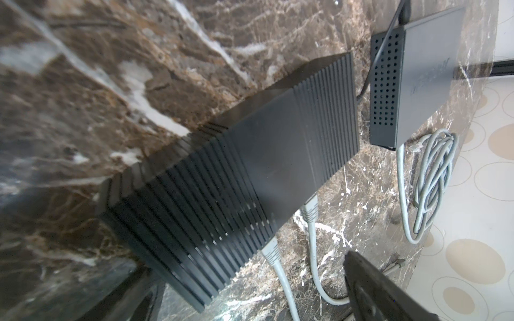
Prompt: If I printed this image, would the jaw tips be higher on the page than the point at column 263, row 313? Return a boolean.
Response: True

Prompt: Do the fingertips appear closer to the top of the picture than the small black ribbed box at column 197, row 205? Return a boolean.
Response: False

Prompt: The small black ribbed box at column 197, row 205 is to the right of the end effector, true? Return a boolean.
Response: False

